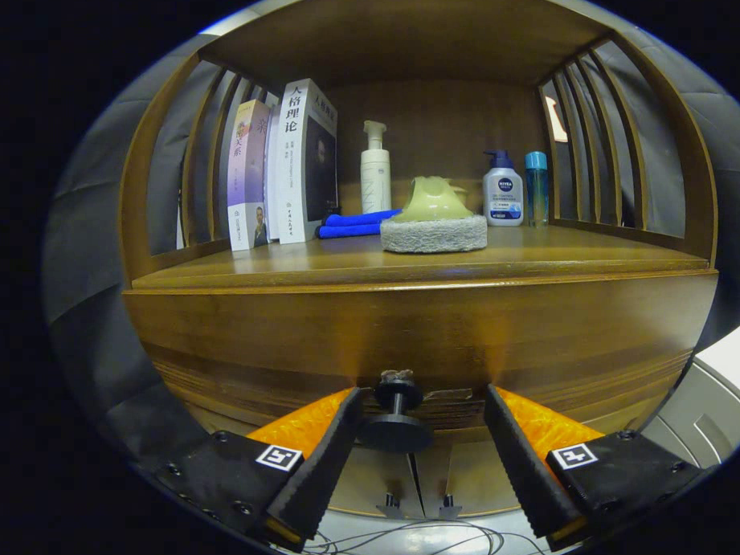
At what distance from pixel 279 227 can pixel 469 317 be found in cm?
25.8

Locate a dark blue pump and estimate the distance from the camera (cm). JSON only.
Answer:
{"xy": [502, 190], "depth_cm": 33.1}

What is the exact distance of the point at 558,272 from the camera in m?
0.106

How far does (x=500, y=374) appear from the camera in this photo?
0.122m

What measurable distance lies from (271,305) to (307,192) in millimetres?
223

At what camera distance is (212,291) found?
14.3 cm

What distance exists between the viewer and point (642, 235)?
16.5 cm

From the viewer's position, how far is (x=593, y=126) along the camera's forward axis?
0.680ft

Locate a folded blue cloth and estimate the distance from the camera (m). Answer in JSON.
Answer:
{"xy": [357, 221], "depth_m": 0.312}

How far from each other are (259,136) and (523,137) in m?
0.447

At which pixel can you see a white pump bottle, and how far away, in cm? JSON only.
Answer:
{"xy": [375, 170], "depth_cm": 34.6}

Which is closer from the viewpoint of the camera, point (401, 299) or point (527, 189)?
point (401, 299)

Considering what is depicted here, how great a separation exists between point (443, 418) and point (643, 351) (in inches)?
6.01

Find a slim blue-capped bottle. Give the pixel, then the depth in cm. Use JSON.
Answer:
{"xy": [536, 187], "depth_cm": 32.2}

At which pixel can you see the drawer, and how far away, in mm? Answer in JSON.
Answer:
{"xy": [421, 343], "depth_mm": 124}

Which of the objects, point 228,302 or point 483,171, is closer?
point 228,302

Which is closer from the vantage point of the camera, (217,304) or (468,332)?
(468,332)

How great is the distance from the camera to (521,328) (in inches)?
4.42

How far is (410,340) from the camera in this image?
4.90 inches

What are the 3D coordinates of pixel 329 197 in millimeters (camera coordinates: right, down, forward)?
(-68, -143, 399)

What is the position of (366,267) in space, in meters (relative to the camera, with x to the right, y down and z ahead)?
(-0.002, -0.006, 0.128)

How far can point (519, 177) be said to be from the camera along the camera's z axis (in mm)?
323
